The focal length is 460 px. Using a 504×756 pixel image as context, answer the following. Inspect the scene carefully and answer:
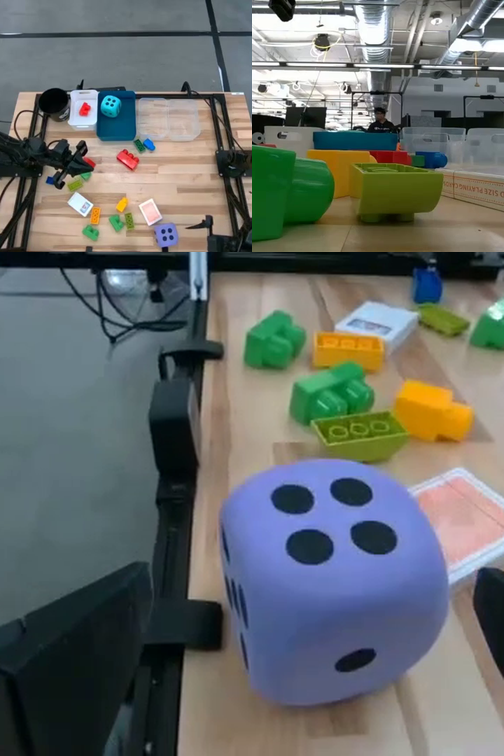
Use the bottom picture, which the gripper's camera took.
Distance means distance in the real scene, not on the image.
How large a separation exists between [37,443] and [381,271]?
1.469 metres

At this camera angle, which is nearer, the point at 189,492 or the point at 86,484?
the point at 189,492

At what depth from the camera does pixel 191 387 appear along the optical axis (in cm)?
29.7

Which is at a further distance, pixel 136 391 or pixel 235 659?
pixel 136 391

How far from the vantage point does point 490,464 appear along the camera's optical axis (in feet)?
1.091

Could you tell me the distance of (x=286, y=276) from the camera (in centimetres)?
63.1

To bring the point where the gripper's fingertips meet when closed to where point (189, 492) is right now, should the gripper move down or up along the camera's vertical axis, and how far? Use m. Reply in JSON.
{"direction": "up", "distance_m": 0.027}

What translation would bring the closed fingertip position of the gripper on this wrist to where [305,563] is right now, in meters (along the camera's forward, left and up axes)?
(0.050, -0.003, -0.002)

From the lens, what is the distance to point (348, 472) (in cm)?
19.5

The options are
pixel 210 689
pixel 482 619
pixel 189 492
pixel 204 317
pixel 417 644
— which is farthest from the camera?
pixel 204 317

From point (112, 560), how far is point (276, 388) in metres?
1.038

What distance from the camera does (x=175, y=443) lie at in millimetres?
289

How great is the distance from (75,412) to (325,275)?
4.916 feet

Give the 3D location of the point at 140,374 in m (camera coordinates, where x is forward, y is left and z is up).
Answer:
(2.134, 0.512, 0.598)

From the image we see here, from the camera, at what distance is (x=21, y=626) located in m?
0.074

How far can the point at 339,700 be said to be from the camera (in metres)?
0.203

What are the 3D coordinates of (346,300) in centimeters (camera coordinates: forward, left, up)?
(57.4, -12.0, 25.9)

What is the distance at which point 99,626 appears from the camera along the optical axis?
83 mm

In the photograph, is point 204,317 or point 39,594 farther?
point 39,594

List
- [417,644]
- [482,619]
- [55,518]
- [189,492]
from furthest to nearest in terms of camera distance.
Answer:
[55,518], [189,492], [417,644], [482,619]

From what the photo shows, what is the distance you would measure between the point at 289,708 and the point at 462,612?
10.8cm

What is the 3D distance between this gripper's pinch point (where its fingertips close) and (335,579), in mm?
49

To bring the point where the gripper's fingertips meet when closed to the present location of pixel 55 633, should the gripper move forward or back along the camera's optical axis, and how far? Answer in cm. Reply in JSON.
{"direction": "back", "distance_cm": 3.7}

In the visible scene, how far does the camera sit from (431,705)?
0.202m

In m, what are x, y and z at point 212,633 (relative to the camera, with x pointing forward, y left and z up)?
(0.222, 0.019, -0.063)

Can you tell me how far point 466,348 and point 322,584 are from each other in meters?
0.430

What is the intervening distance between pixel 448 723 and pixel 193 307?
501mm
